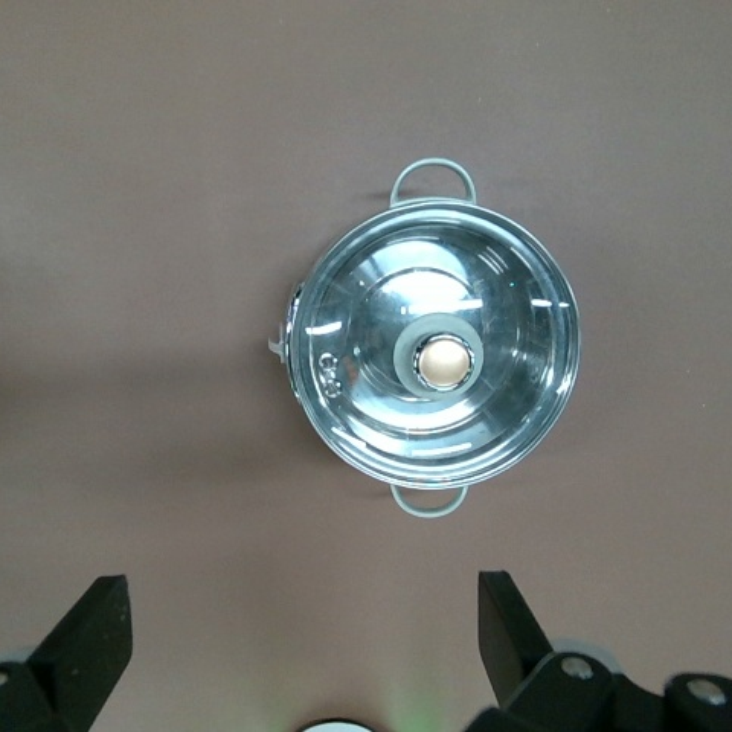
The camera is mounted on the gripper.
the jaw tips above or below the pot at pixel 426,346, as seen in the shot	Below.
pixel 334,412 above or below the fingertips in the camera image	Above.
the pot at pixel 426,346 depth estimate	436 mm.
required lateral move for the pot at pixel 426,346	Right.
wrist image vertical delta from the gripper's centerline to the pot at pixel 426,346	Up by 44 mm.
